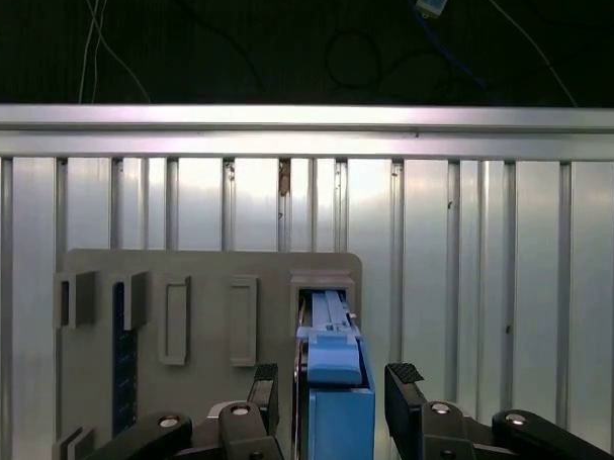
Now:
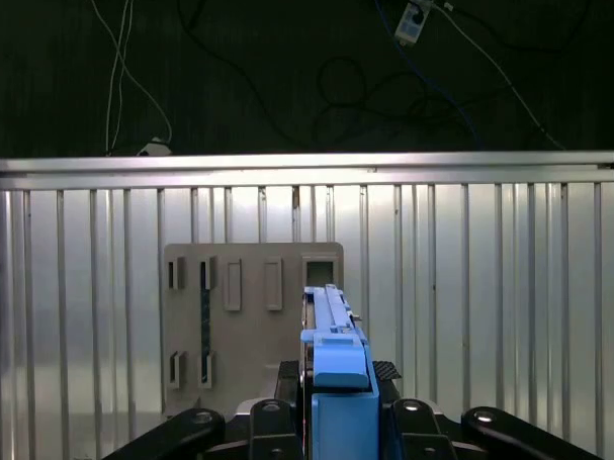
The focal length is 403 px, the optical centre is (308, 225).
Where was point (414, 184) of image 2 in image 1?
[481, 160]
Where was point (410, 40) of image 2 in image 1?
[433, 12]
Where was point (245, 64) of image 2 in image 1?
[240, 36]
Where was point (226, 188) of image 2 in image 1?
[169, 159]
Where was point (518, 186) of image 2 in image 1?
out of view
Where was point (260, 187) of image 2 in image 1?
[226, 159]
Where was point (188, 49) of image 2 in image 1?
[175, 17]
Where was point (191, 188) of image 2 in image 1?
[112, 158]
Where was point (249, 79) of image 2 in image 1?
[244, 54]
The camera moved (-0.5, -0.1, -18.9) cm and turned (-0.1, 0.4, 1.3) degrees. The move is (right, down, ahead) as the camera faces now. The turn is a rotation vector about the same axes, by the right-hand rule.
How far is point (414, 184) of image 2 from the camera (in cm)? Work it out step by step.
Same point in image 1: (481, 160)
Lens distortion: small
With the camera's turn undone = (481, 160) rotated by (0.1, -0.4, -1.3) degrees = (476, 156)
Disparity in x = 476 - 414 = 62 px
Pixels from centre = 476 - 308 = 168 px
Depth = (focal length * move right - pixels from centre * move ahead) / disparity = (403 * (-0.5) - 168 * (-18.9)) / 62 = (-201.5 - (-3175.2)) / 62 = 2973.7 / 62 = 48.0 cm
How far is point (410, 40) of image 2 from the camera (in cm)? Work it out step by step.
Same point in image 1: (433, 12)
Lens distortion: small
With the camera's turn undone = (433, 12) rotated by (0.1, -0.4, -1.3) degrees = (425, 9)
Disparity in y = 9 - 40 = -31 px
Pixels from centre = 9 - 225 = -216 px
Depth = (focal length * move down - pixels from centre * move ahead) / disparity = (403 * (-0.1) - (-216) * (-18.9)) / (-31) = (-40.3 - 4082.4) / (-31) = -4122.7 / (-31) = 133.0 cm
